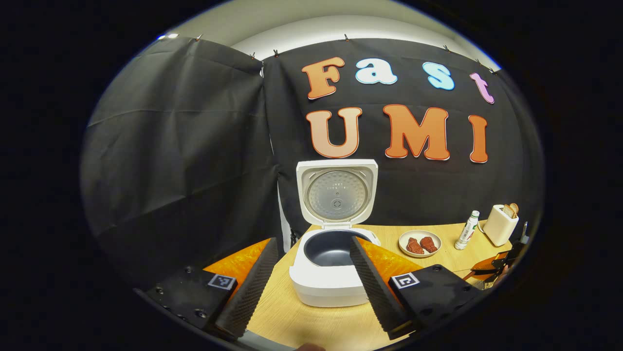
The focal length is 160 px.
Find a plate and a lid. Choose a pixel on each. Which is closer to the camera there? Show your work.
Plate: at (416, 234), depth ≈ 53.5 cm
Lid: at (336, 182), depth ≈ 44.8 cm
Depths: 44.8 < 53.5
Closer: lid
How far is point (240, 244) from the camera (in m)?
0.737
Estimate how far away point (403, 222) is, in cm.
71.6
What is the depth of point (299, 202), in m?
1.061
